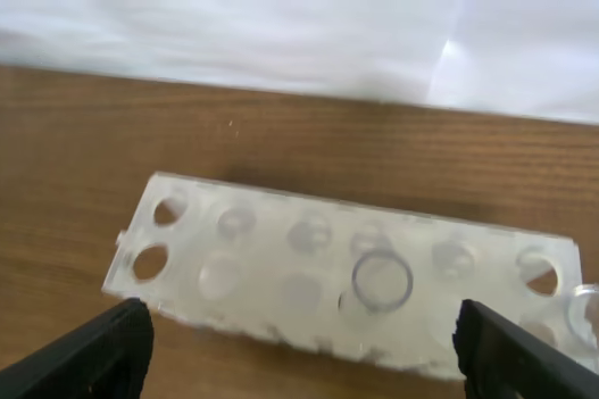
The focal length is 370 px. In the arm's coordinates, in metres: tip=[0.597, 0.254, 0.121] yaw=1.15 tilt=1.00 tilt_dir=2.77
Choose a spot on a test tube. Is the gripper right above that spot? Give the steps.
Test tube: pixel (582, 327)
Where the gripper would land: (311, 347)
Gap right in the picture: about 0.095 m
Gap up in the picture: about 0.006 m
Picture right, in the arm's axes = (cos(yaw), sin(yaw)) = (cos(1.15), sin(1.15)) = (0.408, 0.913)
Picture up, in the arm's axes = (-sin(yaw), cos(yaw)) = (-0.913, 0.408)
Move = gap right * picture right + gap up * picture up = 0.095 * (0.408, 0.913) + 0.006 * (-0.913, 0.408) = (0.033, 0.089) m
New position = tip + move = (0.597, 0.254) + (0.033, 0.089) = (0.630, 0.343) m
Length of the move = sqrt(0.033^2 + 0.089^2) = 0.095 m
Lined up (within 0.02 m)? 0.095 >= 0.02, so no
